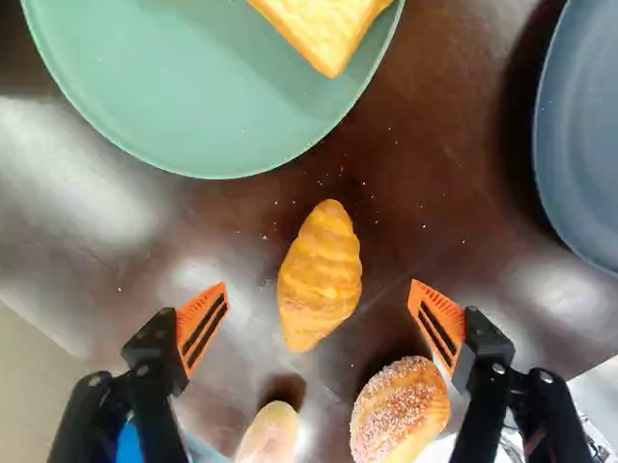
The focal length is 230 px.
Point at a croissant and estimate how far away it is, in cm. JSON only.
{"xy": [321, 276], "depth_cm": 16.8}
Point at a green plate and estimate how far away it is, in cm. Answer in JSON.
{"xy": [194, 116], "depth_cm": 16.7}
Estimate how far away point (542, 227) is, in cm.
17.8
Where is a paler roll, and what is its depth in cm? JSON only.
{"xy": [268, 435], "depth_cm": 24.2}
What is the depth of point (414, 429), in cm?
18.8
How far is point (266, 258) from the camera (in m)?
0.214
